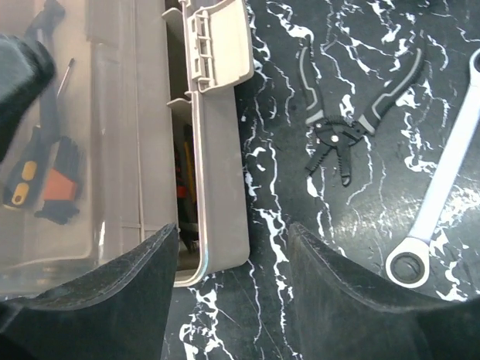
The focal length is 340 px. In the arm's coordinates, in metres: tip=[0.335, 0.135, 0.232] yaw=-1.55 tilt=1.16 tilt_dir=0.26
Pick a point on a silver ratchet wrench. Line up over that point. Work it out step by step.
Silver ratchet wrench: pixel (449, 162)
Going straight down, the gripper lands at: (334, 250)
Error right in the image ≈ 0.110 m
Error up in the image ≈ 0.075 m
Image right, in the arm's axes = (cos(yaw), sin(yaw)) = (cos(-1.55), sin(-1.55)) = (0.021, -1.000)
Image up, in the arm's axes = (-sin(yaw), cos(yaw)) = (1.000, 0.021)
Move = error right × image right + error up × image up = 0.110 × (0.021, -1.000) + 0.075 × (1.000, 0.021) = (0.077, -0.108) m
Goal = tip + move = (0.335, 0.135) + (0.077, -0.108) = (0.412, 0.027) m
Distance to move = √(0.077² + (-0.108)²) = 0.133 m
Lined up already (within 0.02 m)? 0.133 ≥ 0.02, so no
